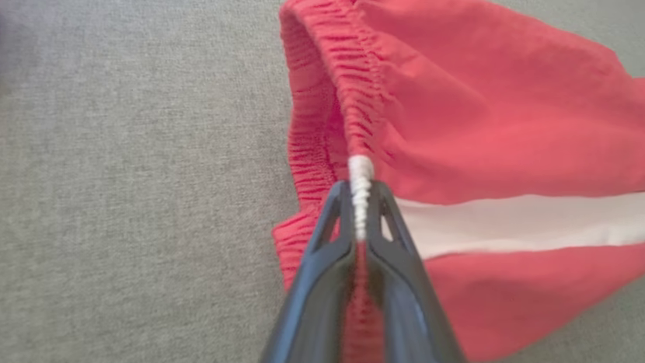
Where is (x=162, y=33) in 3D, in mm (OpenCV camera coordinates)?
(-76, -71, 184)

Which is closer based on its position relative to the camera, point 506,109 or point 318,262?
point 318,262

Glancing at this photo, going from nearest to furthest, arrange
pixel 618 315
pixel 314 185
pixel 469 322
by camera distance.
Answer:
1. pixel 469 322
2. pixel 314 185
3. pixel 618 315

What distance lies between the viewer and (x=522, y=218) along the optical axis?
14.5cm

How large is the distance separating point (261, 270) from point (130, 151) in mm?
68

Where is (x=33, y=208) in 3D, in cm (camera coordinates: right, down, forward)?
(-9.6, 0.9, 13.4)

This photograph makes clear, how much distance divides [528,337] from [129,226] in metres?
0.148

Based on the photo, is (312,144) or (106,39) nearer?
(312,144)

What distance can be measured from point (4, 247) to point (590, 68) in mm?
252

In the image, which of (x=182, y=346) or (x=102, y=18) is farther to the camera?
(x=102, y=18)

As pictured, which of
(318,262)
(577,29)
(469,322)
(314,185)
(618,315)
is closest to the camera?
(318,262)

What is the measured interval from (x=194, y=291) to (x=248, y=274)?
0.018 meters

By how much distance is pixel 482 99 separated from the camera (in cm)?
15.2

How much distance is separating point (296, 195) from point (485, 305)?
82mm

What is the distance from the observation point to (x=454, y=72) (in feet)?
0.511

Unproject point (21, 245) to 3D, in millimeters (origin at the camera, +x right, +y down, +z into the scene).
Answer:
(-96, 20, 128)

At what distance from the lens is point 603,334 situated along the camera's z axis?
166mm

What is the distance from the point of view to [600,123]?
0.175 metres

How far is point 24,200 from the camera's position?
135 mm

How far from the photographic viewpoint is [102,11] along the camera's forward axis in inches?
7.20

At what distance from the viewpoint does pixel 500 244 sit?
0.136m

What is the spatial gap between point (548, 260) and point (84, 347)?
15.7 cm

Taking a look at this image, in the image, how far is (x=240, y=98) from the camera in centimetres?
17.5
